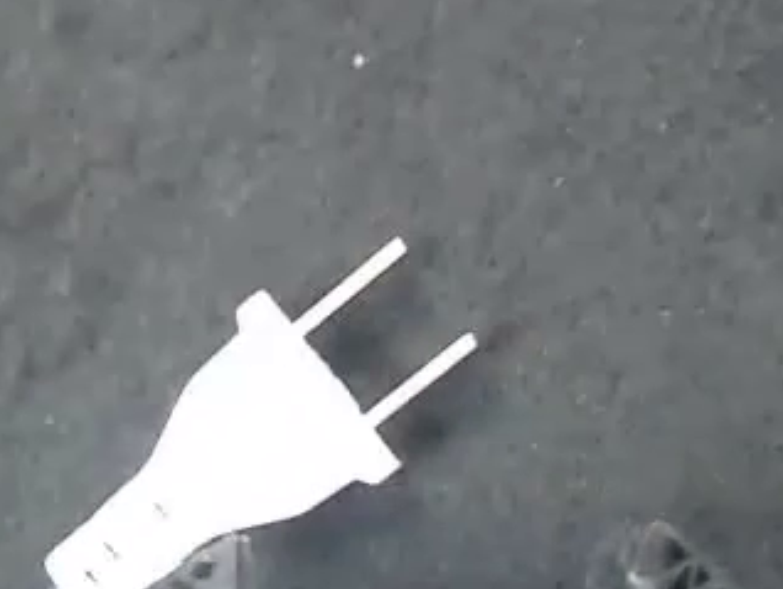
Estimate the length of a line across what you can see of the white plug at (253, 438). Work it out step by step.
Actual size ≈ 2.1 cm
Opposite edges: (212, 356), (291, 515)
Size in pixels = sqrt((291 - 212)^2 + (515 - 356)^2) = 178 px
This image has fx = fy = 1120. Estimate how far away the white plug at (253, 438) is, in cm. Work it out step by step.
Depth = focal length * actual size / size in pixels = 1120 * 2.1 / 178 = 13.2 cm
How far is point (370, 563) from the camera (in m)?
0.13
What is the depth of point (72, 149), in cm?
13.1
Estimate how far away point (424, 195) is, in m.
0.13
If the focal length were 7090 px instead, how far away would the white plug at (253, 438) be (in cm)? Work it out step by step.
Depth = focal length * actual size / size in pixels = 7090 * 2.1 / 178 = 83.6 cm
